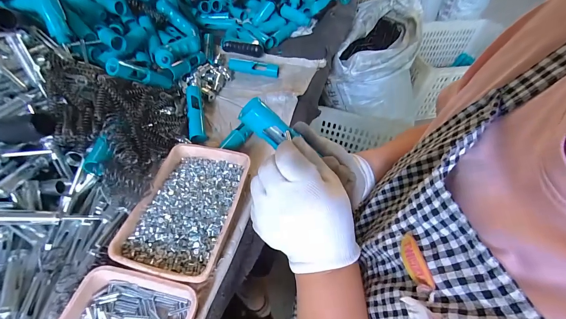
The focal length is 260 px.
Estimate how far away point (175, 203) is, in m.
0.373
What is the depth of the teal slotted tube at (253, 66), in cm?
63.7
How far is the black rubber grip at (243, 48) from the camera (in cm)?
68.4
